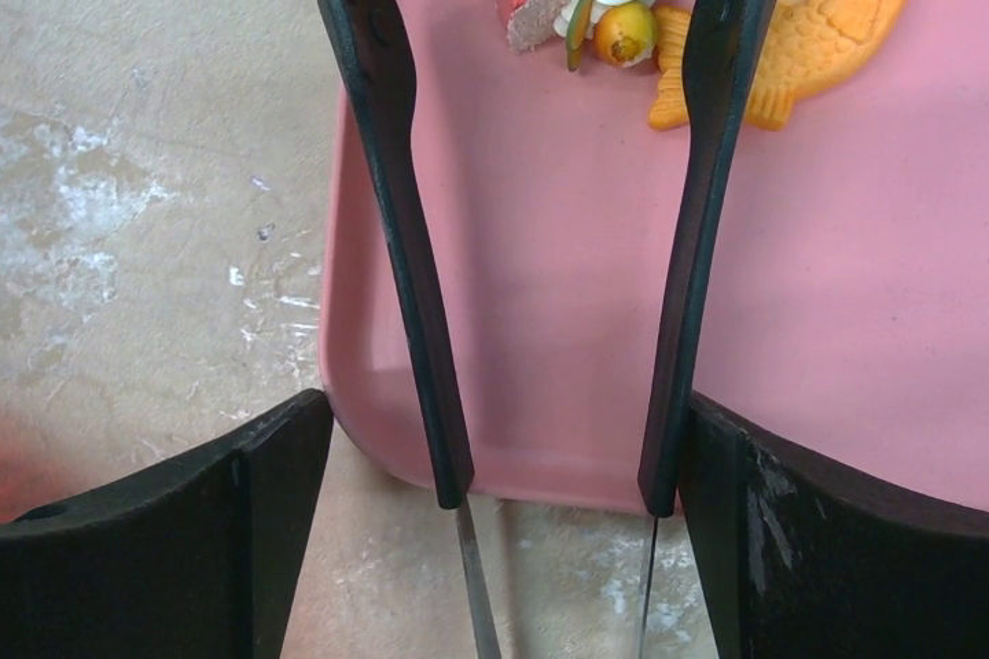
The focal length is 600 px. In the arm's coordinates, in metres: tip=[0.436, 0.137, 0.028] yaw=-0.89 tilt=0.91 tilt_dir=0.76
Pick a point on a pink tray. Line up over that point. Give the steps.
Pink tray: pixel (892, 298)
Going straight down, the gripper lands at: (500, 397)
Offset right in the image: about 0.098 m
Offset up in the image: about 0.026 m
Image right, in the arm's axes = (cos(yaw), sin(yaw)) = (cos(-0.89), sin(-0.89)) = (0.629, -0.777)
Image up, in the arm's axes = (-sin(yaw), cos(yaw)) = (0.777, 0.629)
Move = offset right * image right + offset up * image up = 0.098 * (0.629, -0.777) + 0.026 * (0.777, 0.629) = (0.082, -0.060) m
New position = tip + move = (0.436, 0.137) + (0.082, -0.060) = (0.518, 0.077) m
Distance to move = sqrt(0.082^2 + (-0.060)^2) = 0.102 m
Lined up before the move (within 0.02 m)? 0.102 >= 0.02, so no
